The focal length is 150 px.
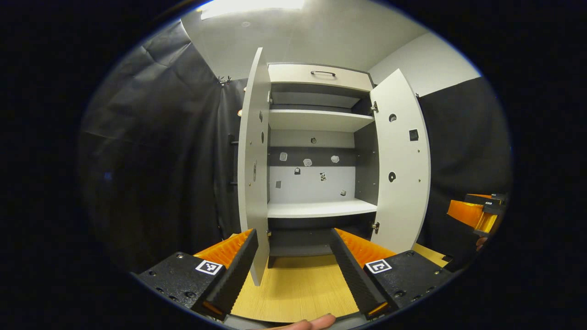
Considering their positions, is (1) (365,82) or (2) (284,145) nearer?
(1) (365,82)

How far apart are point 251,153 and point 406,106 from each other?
1.574 ft

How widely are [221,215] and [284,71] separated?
105.5 centimetres

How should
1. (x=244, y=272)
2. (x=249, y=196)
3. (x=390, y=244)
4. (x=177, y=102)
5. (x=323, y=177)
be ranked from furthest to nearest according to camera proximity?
(x=323, y=177), (x=177, y=102), (x=390, y=244), (x=249, y=196), (x=244, y=272)

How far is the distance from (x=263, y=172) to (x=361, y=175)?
0.544 meters

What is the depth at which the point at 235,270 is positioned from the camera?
7.3 cm

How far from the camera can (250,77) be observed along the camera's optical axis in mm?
274

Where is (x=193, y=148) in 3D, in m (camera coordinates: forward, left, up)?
(0.689, 0.559, 0.120)

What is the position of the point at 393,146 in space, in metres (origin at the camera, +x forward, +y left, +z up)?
(0.424, -0.356, 0.082)

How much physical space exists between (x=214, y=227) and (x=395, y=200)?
3.454 feet

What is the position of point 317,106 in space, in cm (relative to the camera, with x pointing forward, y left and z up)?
(80.1, -14.6, 41.0)

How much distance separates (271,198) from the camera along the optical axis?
80.2 cm

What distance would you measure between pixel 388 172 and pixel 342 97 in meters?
0.478

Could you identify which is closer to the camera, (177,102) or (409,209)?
(409,209)

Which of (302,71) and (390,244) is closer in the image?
(390,244)

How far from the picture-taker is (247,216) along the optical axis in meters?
0.270

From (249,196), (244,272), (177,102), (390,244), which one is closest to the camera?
(244,272)

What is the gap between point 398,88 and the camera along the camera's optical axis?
0.326 meters

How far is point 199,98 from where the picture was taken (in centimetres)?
66.7

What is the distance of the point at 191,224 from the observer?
1.996 feet

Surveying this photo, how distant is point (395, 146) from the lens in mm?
416

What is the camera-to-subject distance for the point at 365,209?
53.4 cm

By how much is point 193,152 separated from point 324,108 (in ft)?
2.681
